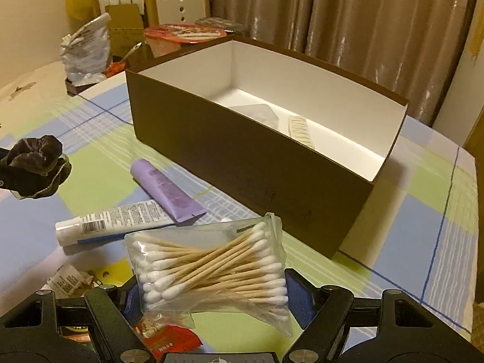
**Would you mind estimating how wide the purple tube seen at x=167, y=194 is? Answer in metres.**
about 0.031 meters

